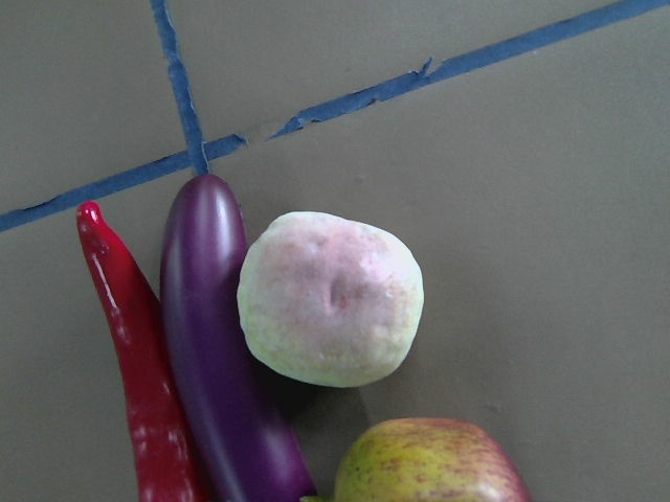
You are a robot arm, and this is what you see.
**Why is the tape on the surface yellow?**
The tape on the surface is blue, not yellow.

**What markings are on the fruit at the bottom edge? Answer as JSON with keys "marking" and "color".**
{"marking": "streaks", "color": "red"}

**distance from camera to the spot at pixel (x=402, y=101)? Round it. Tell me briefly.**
About 0.25 m.

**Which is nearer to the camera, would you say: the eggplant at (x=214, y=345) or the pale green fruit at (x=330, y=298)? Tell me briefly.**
Should be the pale green fruit.

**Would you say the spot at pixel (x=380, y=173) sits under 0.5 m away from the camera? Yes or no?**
yes

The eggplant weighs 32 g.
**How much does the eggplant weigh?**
The eggplant weighs 32 g.

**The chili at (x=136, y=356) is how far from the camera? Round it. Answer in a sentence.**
The camera is 0.23 m from the chili at (x=136, y=356).

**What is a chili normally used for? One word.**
Cooking

